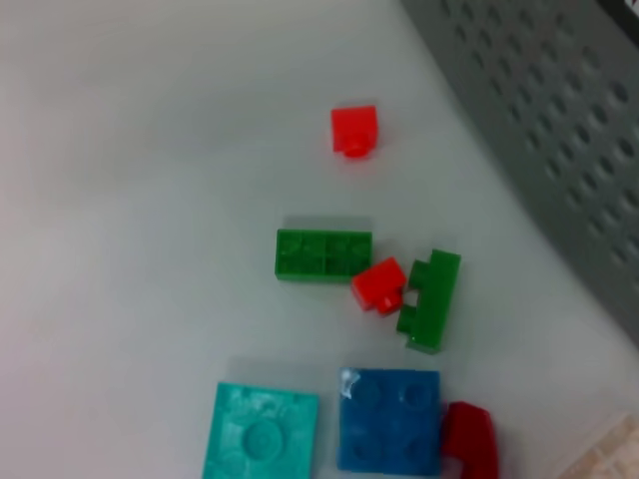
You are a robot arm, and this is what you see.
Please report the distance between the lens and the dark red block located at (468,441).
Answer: 182 millimetres
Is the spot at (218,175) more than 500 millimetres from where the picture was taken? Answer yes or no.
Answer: no
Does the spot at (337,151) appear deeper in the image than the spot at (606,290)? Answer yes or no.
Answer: yes
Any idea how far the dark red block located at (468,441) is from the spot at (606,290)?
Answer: 61 millimetres
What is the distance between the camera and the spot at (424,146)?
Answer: 223 millimetres
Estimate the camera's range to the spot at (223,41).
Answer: 238 millimetres
